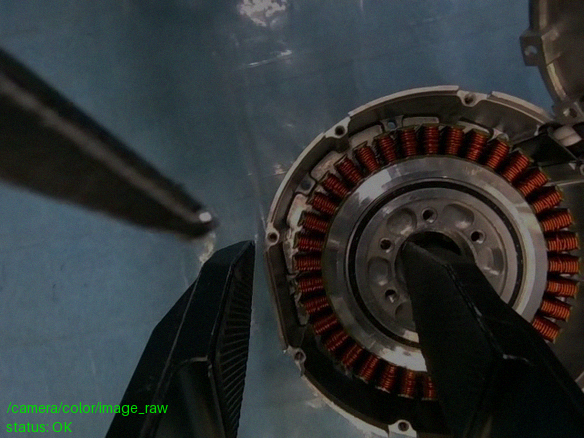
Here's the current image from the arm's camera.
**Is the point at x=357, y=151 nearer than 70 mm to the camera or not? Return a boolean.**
False

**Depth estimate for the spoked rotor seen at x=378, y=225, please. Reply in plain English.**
Somewhere near 105 mm.

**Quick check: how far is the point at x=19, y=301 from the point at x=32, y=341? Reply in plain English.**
Best guess: 16 mm.

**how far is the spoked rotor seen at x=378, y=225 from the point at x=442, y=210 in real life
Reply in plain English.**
I'd say 18 mm.

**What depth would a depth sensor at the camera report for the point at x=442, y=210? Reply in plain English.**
103 mm or so.

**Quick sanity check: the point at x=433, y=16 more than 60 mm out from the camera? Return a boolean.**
True

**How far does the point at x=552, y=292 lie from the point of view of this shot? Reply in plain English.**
Somewhere near 101 mm.

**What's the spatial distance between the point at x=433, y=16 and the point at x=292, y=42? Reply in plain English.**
approx 49 mm

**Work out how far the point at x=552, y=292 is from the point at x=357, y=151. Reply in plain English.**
The distance is about 68 mm.

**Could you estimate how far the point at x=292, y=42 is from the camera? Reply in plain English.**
It's 126 mm away.

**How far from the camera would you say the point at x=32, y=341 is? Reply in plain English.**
Maybe 138 mm.

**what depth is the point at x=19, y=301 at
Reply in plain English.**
Estimated at 138 mm.

